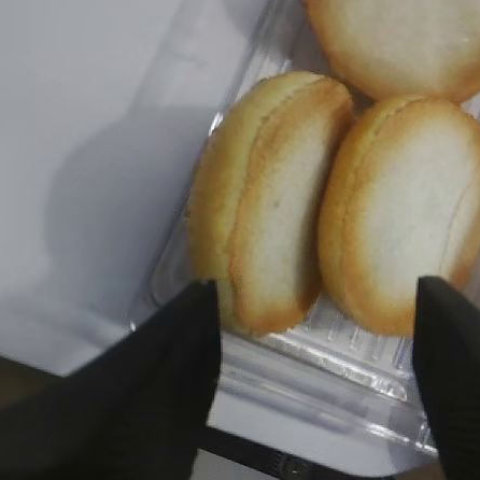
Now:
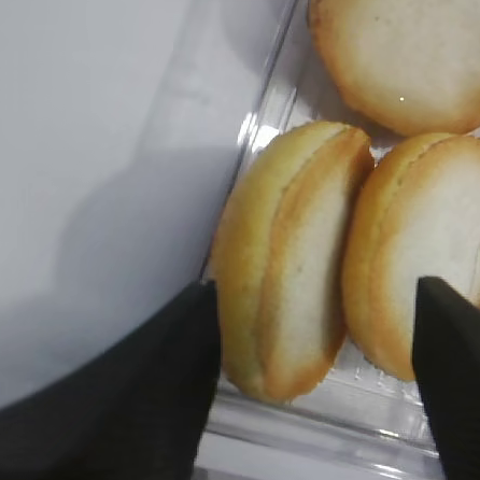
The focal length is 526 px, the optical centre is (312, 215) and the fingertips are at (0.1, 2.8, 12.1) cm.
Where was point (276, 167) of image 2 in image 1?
[257, 100]
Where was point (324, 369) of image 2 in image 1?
[296, 314]
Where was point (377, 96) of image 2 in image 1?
[362, 65]
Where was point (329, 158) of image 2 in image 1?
[310, 102]
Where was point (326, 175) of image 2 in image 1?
[307, 118]
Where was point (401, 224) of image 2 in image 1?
[377, 174]
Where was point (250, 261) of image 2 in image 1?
[228, 182]
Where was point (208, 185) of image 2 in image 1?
[190, 145]
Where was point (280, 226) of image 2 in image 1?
[258, 154]
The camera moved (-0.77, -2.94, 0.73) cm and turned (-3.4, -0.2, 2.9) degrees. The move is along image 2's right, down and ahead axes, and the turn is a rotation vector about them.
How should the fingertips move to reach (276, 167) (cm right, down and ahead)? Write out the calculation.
In image 1: (257, 100)
Lens distortion: small
Without the rotation = (257, 100) rotated by (3.4, 0.2, -2.9) degrees = (251, 70)
Disparity in y = 70 − 167 = -97 px
Pixels from centre = 70 − 215 = -145 px
Depth = (focal length × move down − pixels from centre × move ahead) / disparity = (526 × (-2.94) − (-145) × 0.73) / (-97) = (-1546.44 − (-105.85)) / (-97) = -1440.59 / (-97) = 14.9 cm
Right of the camera = (x − centre x) × depth / focal length = (276 − 312) × 14.9 / 526 = -1.0 cm
Down from the camera = (y − centre y) × depth / focal length = (167 − 215) × 14.9 / 526 = -1.4 cm
From the fingertips = (right, down, depth) − fingertips = (-1.0, -1.4, 14.9) − (0.1, 2.8, 12.1) = (-1.1, -4.2, 2.8) cm
Would closing now pinch that exact spot? no
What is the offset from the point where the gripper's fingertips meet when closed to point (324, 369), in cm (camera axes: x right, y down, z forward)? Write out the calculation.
In image 1: (296, 314)
Lens distortion: small
Without the rotation = (296, 314) rotated by (3.4, 0.2, -2.9) degrees = (302, 283)
Disparity in y = 283 − 369 = -86 px
Pixels from centre = 283 − 215 = 68 px
Depth = (focal length × move down − pixels from centre × move ahead) / disparity = (526 × (-2.94) − 68 × 0.73) / (-86) = (-1546.44 − 49.64) / (-86) = -1596.08 / (-86) = 18.6 cm
Right of the camera = (x − centre x) × depth / focal length = (324 − 312) × 18.6 / 526 = 0.4 cm
Down from the camera = (y − centre y) × depth / focal length = (369 − 215) × 18.6 / 526 = 5.4 cm
From the fingertips = (right, down, depth) − fingertips = (0.4, 5.4, 18.6) − (0.1, 2.8, 12.1) = (0.3, 2.6, 6.5) cm
Would closing now pinch that exact spot? no
